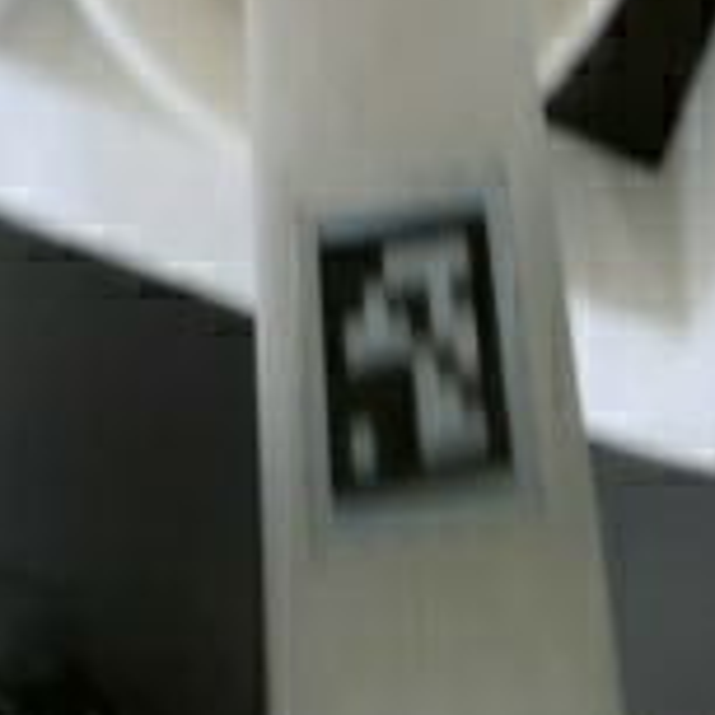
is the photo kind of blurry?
yes, it's blurry

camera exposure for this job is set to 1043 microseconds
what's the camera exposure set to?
1043 microseconds

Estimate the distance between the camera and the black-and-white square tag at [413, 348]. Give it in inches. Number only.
3.3

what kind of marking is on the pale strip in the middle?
a blocky black-and-white code pattern

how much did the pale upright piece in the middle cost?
can't tell from a photo

